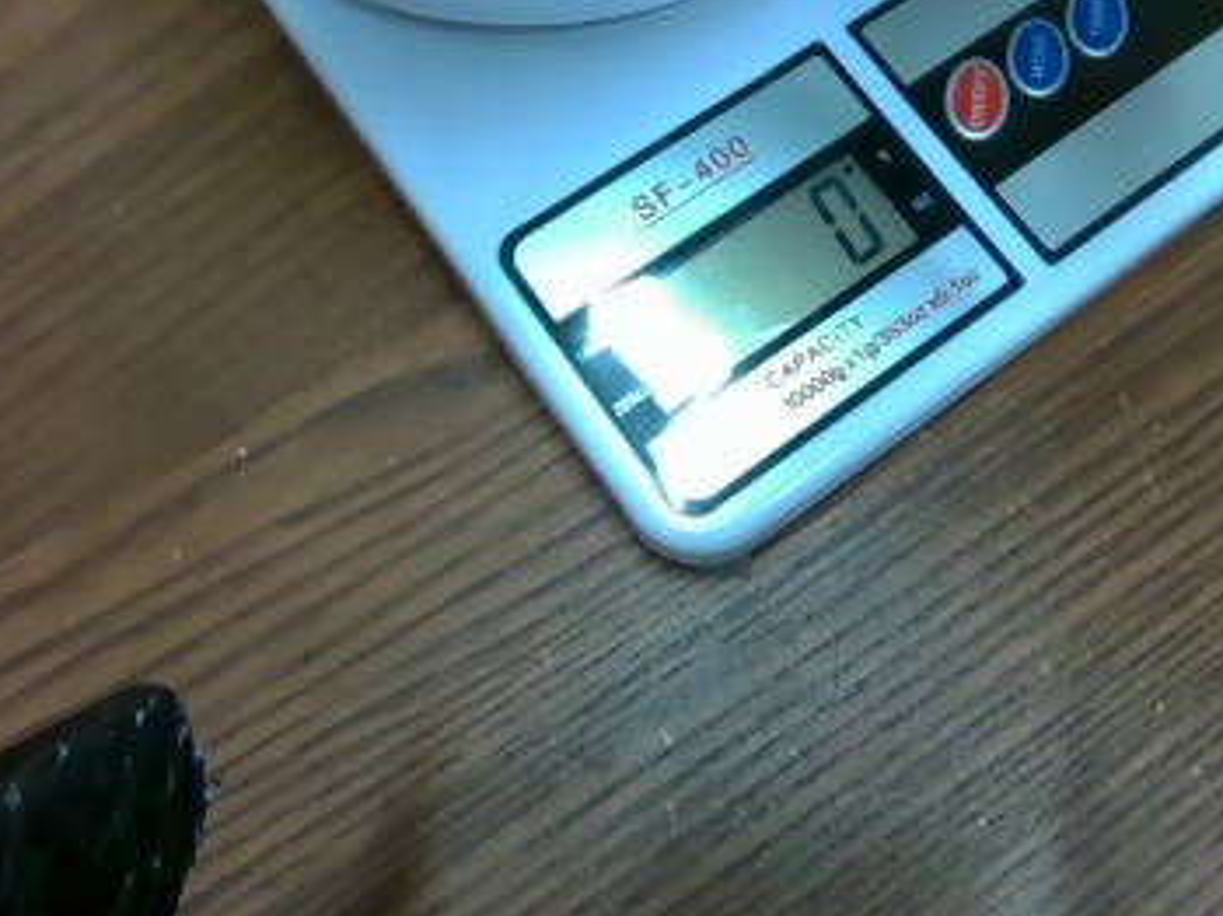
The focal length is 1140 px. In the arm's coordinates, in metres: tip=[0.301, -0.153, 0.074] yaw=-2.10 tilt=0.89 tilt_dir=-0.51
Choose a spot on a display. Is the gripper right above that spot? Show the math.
Display: pixel (760, 281)
Where the gripper would land: (763, 808)
Offset right in the picture ~ -0.001 m
Offset up in the picture ~ 0.078 m
Picture right, in the arm's axes = (cos(yaw), sin(yaw)) = (cos(-2.10), sin(-2.10)) = (-0.505, -0.863)
Picture up, in the arm's axes = (-sin(yaw), cos(yaw)) = (0.863, -0.505)
Move = offset right * picture right + offset up * picture up = -0.001 * (-0.505, -0.863) + 0.078 * (0.863, -0.505) = (0.068, -0.039) m
Goal = tip + move = (0.301, -0.153) + (0.068, -0.039) = (0.369, -0.192) m
Distance to move = sqrt(0.068**2 + (-0.039)**2) = 0.078 m
Lined up (within 0.02 m)? 0.078 >= 0.02, so no
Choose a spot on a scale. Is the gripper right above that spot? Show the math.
Scale: pixel (1102, 54)
Where the gripper would land: (763, 808)
Offset right in the picture ~ 0.060 m
Offset up in the picture ~ 0.123 m
Picture right, in the arm's axes = (cos(yaw), sin(yaw)) = (cos(-2.10), sin(-2.10)) = (-0.505, -0.863)
Picture up, in the arm's axes = (-sin(yaw), cos(yaw)) = (0.863, -0.505)
Move = offset right * picture right + offset up * picture up = 0.060 * (-0.505, -0.863) + 0.123 * (0.863, -0.505) = (0.076, -0.114) m
Goal = tip + move = (0.301, -0.153) + (0.076, -0.114) = (0.377, -0.267) m
Distance to move = sqrt(0.076**2 + (-0.114)**2) = 0.137 m
Lined up (within 0.02 m)? 0.137 >= 0.02, so no
